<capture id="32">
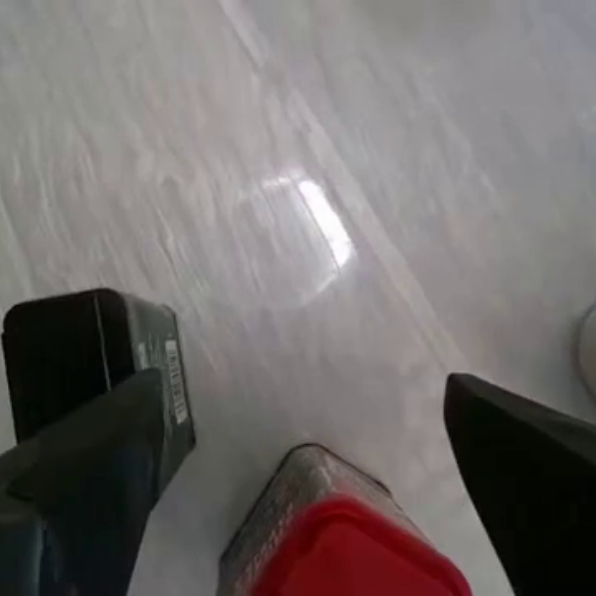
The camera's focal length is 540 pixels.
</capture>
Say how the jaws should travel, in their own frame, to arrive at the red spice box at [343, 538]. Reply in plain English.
0.4in right, 1.6in down and 0.1in forward in the hand's frame.
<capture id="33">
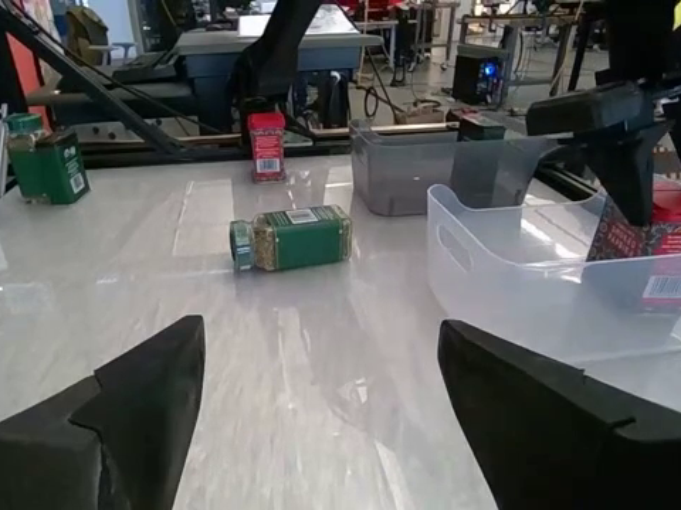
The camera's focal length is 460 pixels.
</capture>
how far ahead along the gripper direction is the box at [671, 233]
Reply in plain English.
Roughly 7.7in.
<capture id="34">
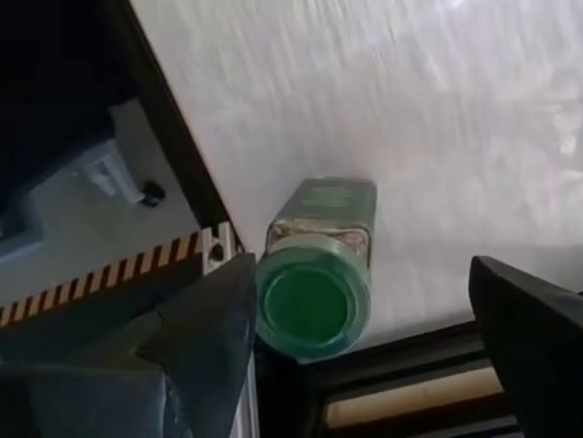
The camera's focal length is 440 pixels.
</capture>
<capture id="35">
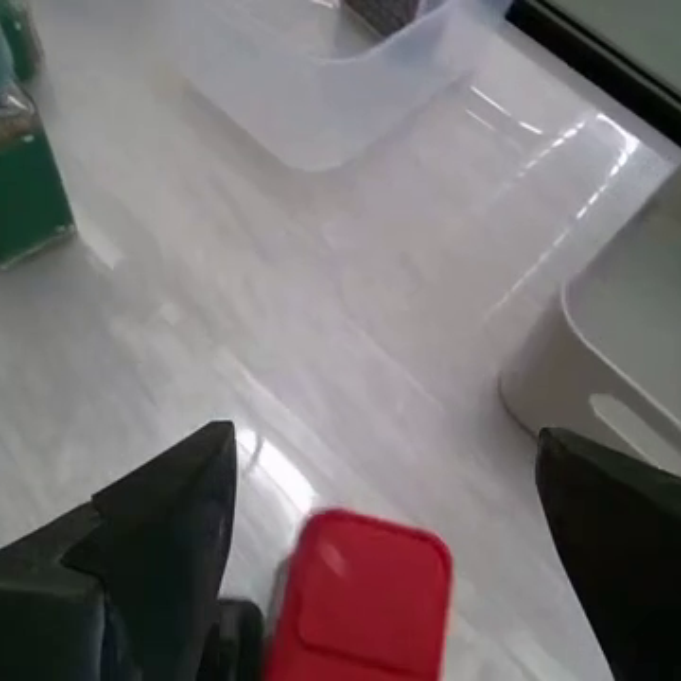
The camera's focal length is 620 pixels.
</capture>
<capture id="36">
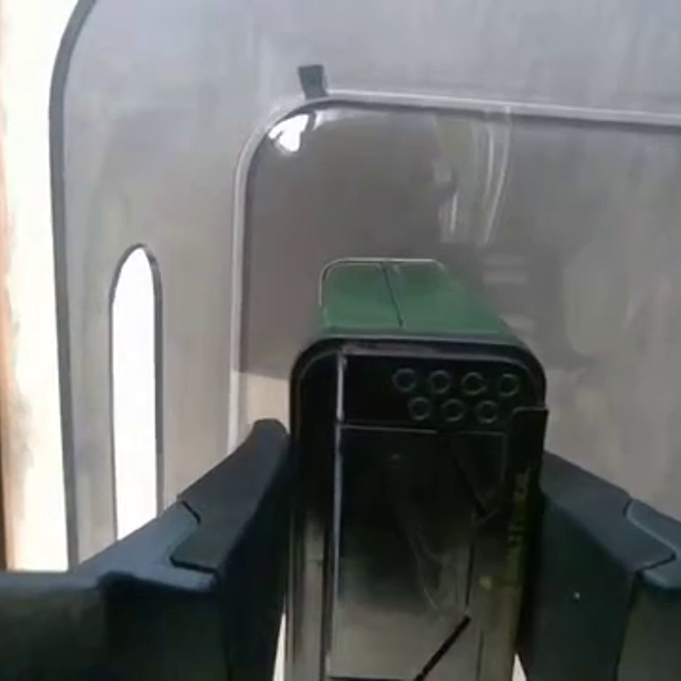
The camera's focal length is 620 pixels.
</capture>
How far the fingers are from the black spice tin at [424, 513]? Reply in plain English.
Something like 1.2in.
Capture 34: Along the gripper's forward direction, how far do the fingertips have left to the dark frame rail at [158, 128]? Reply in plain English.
About 6.1in.
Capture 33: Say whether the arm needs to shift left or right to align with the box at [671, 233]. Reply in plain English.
Hmm, right.
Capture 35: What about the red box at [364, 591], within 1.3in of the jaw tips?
Nope
